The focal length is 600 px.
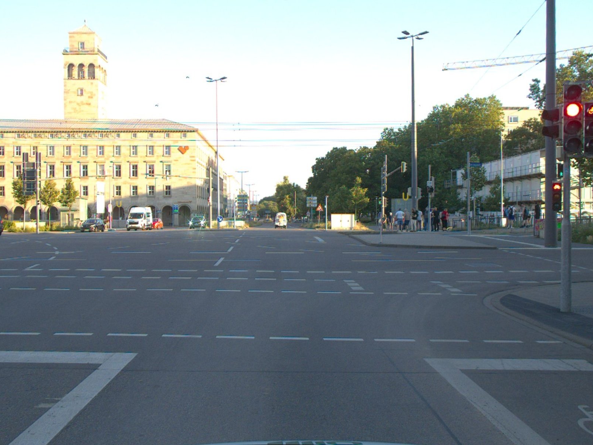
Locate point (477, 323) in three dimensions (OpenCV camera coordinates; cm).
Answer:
(273, 145, 909)

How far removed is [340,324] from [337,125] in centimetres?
2858

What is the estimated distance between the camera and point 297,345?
24.5 ft

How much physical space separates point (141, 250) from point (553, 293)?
16.7 meters

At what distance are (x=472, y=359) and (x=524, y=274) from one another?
32.1 ft

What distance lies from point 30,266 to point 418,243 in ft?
50.5

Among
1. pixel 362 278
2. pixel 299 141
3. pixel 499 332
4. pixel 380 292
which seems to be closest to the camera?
pixel 499 332

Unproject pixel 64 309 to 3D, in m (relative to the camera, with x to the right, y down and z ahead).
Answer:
(-3.78, 1.35, 9.67)

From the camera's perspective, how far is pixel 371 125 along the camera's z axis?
36732 mm

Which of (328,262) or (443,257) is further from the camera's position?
(443,257)

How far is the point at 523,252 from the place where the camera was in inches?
857

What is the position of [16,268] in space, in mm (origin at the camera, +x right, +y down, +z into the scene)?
(-7978, 1250, 16869)

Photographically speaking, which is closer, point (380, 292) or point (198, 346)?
point (198, 346)

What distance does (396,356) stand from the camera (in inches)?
271

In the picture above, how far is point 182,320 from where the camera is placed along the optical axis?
886 centimetres

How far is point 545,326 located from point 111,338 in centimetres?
615

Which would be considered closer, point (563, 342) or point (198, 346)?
point (198, 346)

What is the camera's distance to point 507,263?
18.5 m

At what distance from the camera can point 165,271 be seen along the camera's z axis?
16.0 metres

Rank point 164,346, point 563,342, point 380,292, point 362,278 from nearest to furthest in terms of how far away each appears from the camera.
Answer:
point 164,346
point 563,342
point 380,292
point 362,278

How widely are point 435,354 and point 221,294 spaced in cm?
561

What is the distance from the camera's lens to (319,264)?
18.3 metres

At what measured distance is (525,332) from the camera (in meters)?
8.48
